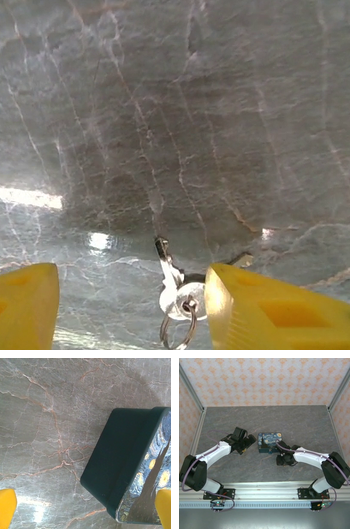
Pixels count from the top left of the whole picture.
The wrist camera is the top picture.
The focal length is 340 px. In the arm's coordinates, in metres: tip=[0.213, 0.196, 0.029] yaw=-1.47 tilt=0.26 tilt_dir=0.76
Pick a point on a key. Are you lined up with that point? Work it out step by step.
Key: at (171, 280)
Spot straight below the gripper: (140, 247)
Offset right in the image ≈ 0.010 m
Offset up in the image ≈ -0.012 m
Image right, in the arm's axes = (cos(yaw), sin(yaw)) = (cos(-1.47), sin(-1.47)) = (0.101, -0.995)
Image up, in the arm's axes = (-sin(yaw), cos(yaw)) = (0.995, 0.101)
Move = offset right × image right + offset up × image up = 0.010 × (0.101, -0.995) + (-0.012) × (0.995, 0.101) = (-0.011, -0.011) m
Goal = tip + move = (0.213, 0.196) + (-0.011, -0.011) = (0.202, 0.185) m
Distance to move = √((-0.011)² + (-0.011)²) = 0.016 m
Lined up (within 0.02 m)? 0.016 < 0.02, so yes
